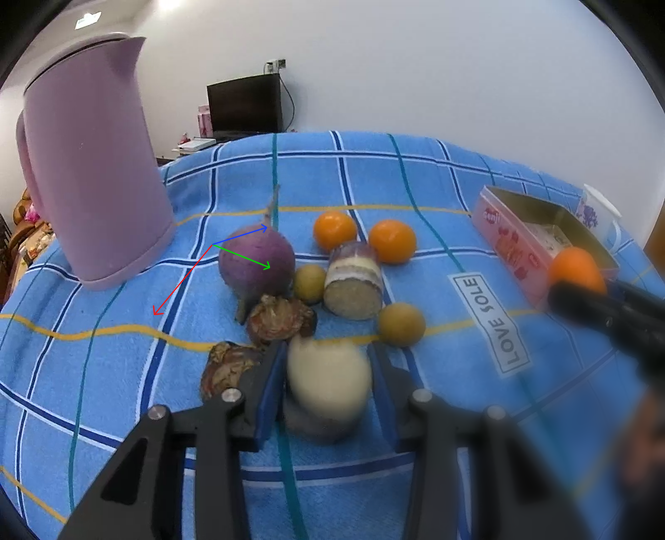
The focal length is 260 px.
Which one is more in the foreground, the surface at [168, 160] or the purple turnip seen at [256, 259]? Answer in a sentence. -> Of the two, the surface at [168, 160] and the purple turnip seen at [256, 259], the one nearest the camera is the purple turnip seen at [256, 259].
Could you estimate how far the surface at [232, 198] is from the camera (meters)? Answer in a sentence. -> Judging by eye, the surface at [232, 198] is 0.27m from the camera.
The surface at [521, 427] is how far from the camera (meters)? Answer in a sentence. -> The surface at [521, 427] sits 0.10m from the camera.
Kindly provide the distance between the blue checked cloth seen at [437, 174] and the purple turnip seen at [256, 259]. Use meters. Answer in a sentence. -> The actual distance between the blue checked cloth seen at [437, 174] and the purple turnip seen at [256, 259] is close to 0.28m.
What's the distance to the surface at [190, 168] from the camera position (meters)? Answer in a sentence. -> The estimated depth of the surface at [190, 168] from the camera is 0.27m.
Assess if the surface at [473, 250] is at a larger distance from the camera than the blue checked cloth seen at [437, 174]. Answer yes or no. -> No
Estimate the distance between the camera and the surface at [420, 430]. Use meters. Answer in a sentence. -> The surface at [420, 430] has a depth from the camera of 0.07m.
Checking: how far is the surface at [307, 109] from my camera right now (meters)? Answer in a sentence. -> In camera coordinates, the surface at [307, 109] has a depth of 1.37m.
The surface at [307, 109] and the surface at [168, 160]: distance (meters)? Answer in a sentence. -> A straight line from the surface at [307, 109] to the surface at [168, 160] would be 2.50m long.
